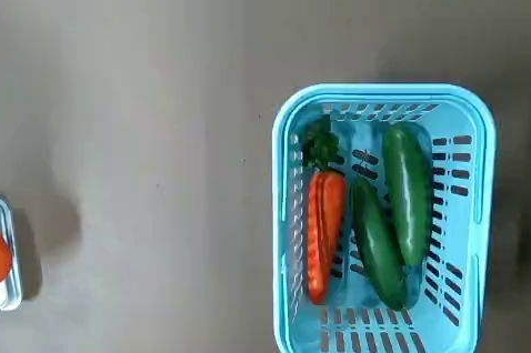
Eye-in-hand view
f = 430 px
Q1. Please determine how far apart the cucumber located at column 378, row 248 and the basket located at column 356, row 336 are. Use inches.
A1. ~4.0 in

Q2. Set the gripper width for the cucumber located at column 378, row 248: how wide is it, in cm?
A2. ~4.3 cm

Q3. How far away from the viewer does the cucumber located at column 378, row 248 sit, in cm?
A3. ~49.0 cm

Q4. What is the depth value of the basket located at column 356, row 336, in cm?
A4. ~47.7 cm

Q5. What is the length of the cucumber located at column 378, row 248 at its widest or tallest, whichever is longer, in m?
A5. ~0.164 m

